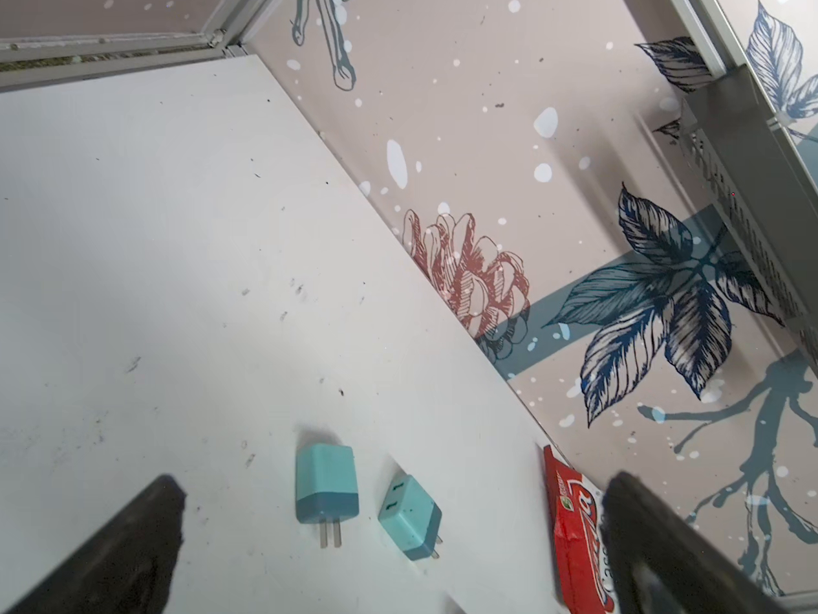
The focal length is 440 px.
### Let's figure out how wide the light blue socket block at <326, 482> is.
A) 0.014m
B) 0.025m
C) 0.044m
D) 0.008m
C) 0.044m

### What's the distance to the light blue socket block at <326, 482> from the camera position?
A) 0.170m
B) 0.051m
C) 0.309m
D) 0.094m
C) 0.309m

